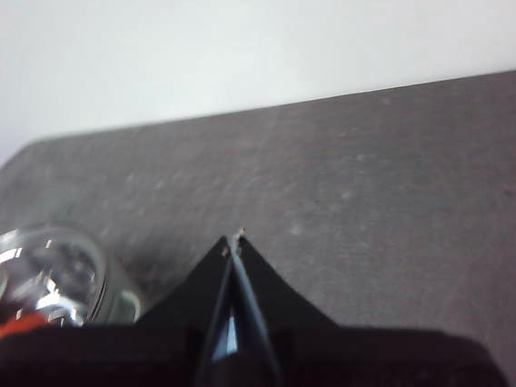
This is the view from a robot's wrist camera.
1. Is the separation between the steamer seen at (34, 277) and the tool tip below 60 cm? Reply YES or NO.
YES
